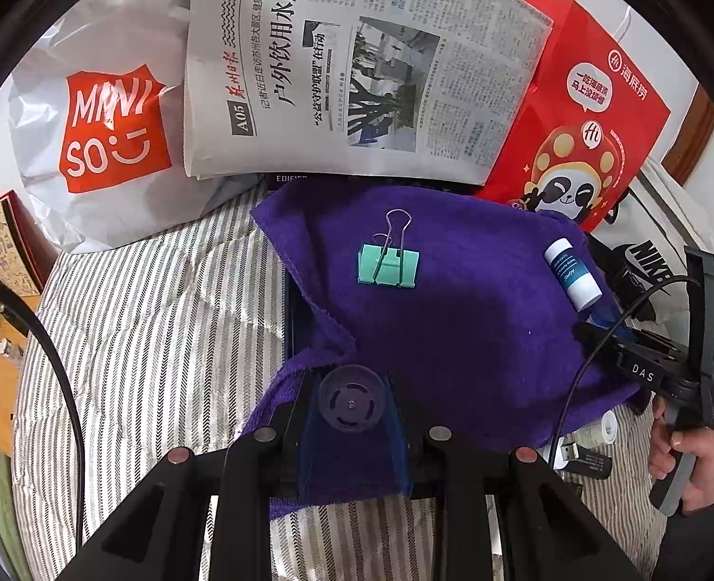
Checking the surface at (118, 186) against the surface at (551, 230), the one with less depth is the surface at (118, 186).
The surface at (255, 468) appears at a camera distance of 6 cm.
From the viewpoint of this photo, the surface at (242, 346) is 17 cm away.
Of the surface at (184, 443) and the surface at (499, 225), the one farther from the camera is the surface at (499, 225).
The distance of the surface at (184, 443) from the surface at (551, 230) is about 39 cm.
